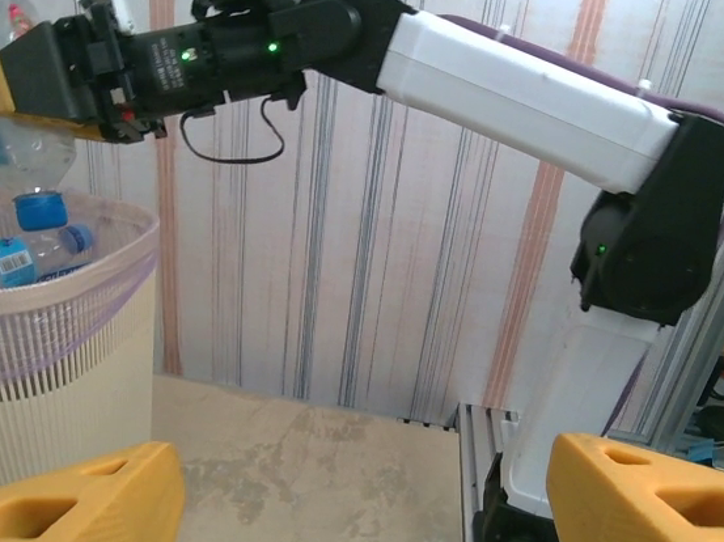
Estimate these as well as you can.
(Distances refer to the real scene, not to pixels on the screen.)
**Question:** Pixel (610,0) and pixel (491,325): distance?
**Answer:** 43 cm

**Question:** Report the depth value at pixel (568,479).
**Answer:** 8 cm

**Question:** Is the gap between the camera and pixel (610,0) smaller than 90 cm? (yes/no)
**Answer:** Yes

